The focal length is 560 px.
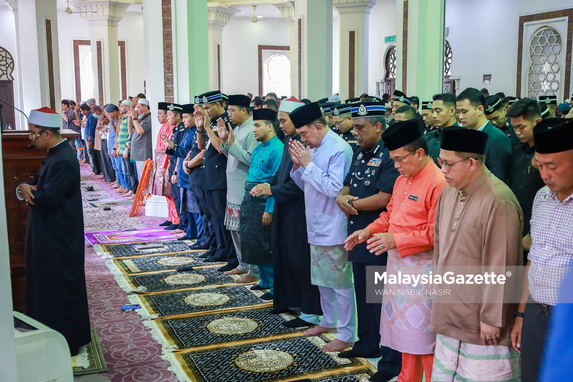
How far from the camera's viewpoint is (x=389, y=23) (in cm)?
1566

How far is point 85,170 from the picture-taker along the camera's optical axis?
1305 centimetres

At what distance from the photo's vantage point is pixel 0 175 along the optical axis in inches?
42.0

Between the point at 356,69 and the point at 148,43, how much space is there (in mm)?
5551

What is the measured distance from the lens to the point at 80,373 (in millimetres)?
3000

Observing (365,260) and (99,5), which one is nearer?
(365,260)

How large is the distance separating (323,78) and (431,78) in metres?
2.36

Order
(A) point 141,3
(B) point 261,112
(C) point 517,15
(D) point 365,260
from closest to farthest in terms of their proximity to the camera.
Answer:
(D) point 365,260, (B) point 261,112, (C) point 517,15, (A) point 141,3

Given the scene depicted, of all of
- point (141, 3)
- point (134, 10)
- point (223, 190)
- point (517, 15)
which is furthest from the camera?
point (134, 10)

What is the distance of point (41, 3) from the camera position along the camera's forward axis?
10711mm

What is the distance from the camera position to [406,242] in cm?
243

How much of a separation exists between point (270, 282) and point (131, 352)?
145cm

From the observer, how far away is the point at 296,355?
322 centimetres

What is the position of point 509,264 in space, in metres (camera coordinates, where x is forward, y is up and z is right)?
(2.01, -0.27, 0.81)

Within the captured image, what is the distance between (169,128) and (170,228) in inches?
47.6

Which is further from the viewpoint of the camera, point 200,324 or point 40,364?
point 200,324

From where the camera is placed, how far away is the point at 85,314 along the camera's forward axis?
10.7 ft

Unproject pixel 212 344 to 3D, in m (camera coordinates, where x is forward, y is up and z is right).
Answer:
(3.38, -0.93, -0.45)

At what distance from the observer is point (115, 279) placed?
4.76 metres

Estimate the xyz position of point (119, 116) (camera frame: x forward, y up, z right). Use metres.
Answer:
(9.66, 1.30, -2.91)

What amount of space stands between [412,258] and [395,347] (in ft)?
1.33

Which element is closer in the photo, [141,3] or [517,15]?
[517,15]

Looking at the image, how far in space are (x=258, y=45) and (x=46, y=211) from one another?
16435 mm
